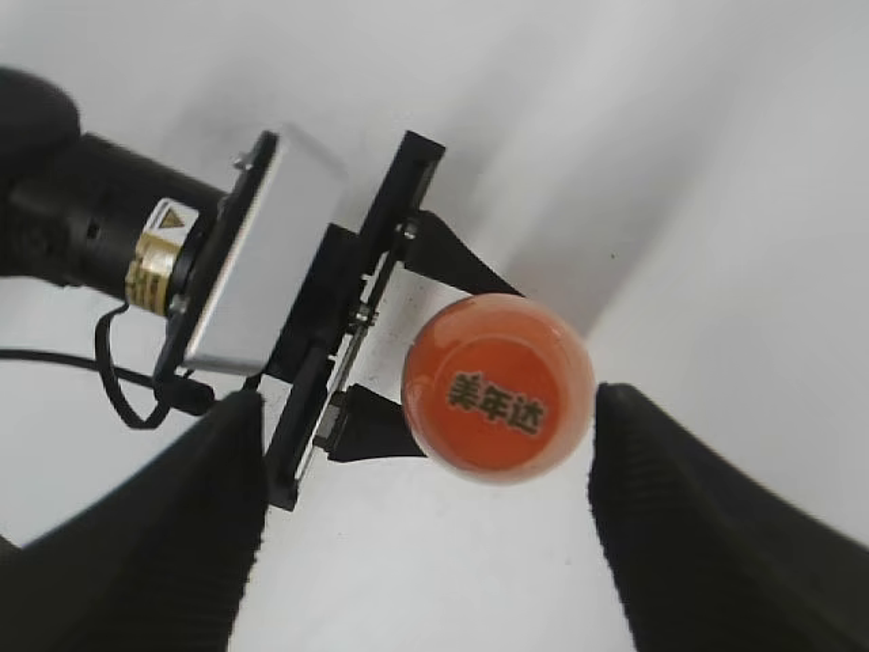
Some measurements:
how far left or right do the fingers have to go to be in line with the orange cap 1.6 cm right.
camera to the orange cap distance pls 15.3 cm.
